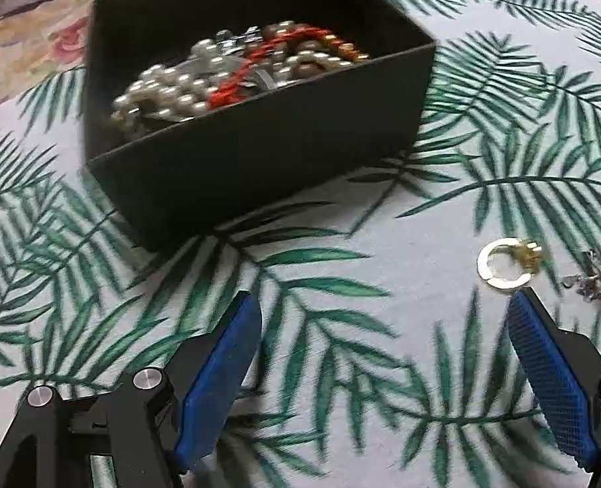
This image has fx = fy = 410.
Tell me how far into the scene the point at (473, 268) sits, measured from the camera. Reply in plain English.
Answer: Seen from the camera, the point at (473, 268) lies at a depth of 14.5 cm.
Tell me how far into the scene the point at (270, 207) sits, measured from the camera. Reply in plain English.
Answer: Seen from the camera, the point at (270, 207) lies at a depth of 16.5 cm.
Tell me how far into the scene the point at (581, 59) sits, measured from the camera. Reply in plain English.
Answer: Seen from the camera, the point at (581, 59) lies at a depth of 20.6 cm.
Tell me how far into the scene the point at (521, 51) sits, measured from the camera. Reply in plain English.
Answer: Seen from the camera, the point at (521, 51) lies at a depth of 21.0 cm.
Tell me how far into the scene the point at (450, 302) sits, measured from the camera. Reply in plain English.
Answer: Seen from the camera, the point at (450, 302) lies at a depth of 13.9 cm.
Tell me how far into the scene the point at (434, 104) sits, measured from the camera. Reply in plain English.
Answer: Seen from the camera, the point at (434, 104) lies at a depth of 18.9 cm.
